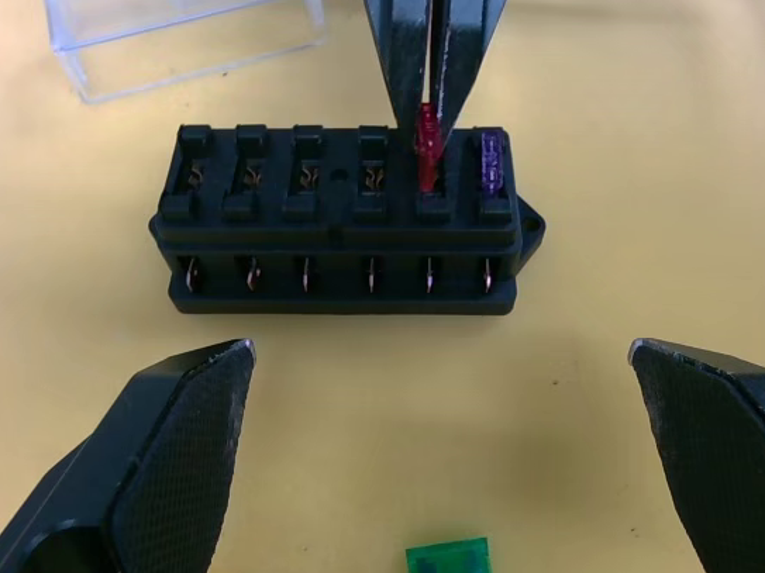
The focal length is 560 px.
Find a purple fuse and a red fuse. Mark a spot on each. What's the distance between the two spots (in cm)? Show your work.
Purple fuse: pixel (493, 175), depth: about 12.5 cm
Red fuse: pixel (430, 147), depth: about 12.2 cm
Gap across the image: about 1.5 cm
Depth gap = 12.5 - 12.2 = 0.3 cm
Total distance = sqrt(gap across the image^2 + depth gap^2) = sqrt(1.5^2 + 0.3^2) = 1.5 cm
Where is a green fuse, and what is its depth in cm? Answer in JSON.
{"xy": [450, 572], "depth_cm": 11.0}
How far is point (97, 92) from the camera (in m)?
0.178
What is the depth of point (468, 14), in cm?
10.5
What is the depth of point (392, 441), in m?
0.129
